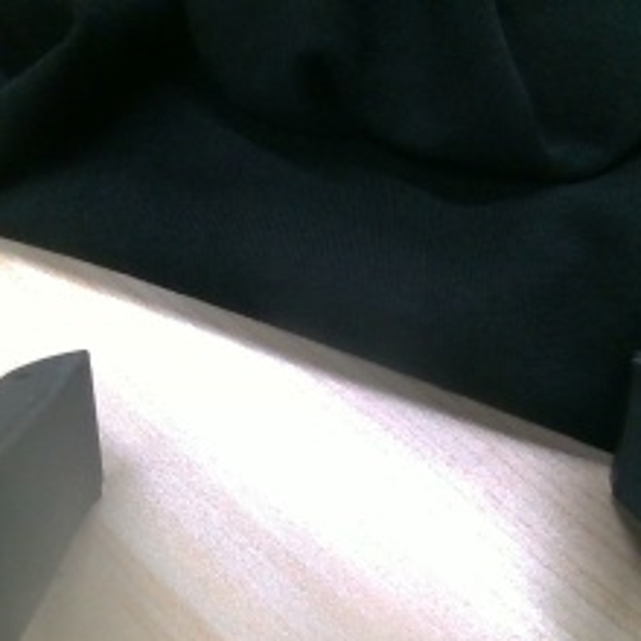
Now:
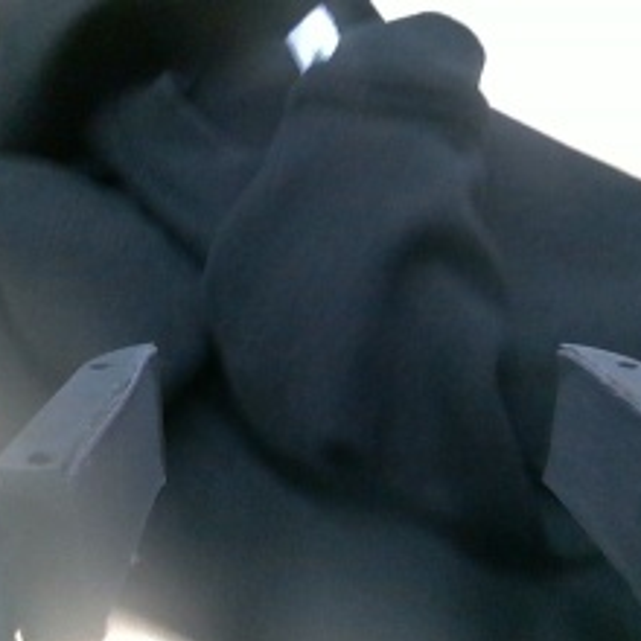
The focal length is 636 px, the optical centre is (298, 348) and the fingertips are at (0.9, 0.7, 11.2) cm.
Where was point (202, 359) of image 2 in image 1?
[165, 15]
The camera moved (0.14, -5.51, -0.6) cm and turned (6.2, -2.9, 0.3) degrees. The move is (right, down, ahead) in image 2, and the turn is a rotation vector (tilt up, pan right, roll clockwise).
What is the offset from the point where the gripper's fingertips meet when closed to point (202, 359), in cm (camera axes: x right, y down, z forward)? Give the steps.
Match in image 1: (165, 15)
Lens distortion: small
With the camera's turn undone = (165, 15) rotated by (-6.2, 2.9, -0.3) degrees = (202, 101)
Parallax in y = 101 - 359 = -258 px
Pixels from centre = 101 - 348 = -247 px
Depth = (focal length * move down - pixels from centre * move ahead) / parallax = (636 * (-5.51) - (-247) * (-0.6)) / (-258) = (-3504.36 - 148.2) / (-258) = -3652.56 / (-258) = 14.2 cm
Right of the camera = (x - centre x) * depth / focal length = (202 - 298) * 14.2 / 636 = -2.1 cm
Down from the camera = (y - centre y) * depth / focal length = (359 - 348) * 14.2 / 636 = 0.2 cm
From the fingertips = (right, down, depth) - fingertips = (-2.1, 0.2, 14.2) - (0.9, 0.7, 11.2) = (-3.0, -0.5, 3.0) cm
Is that point where the fingertips would close? no
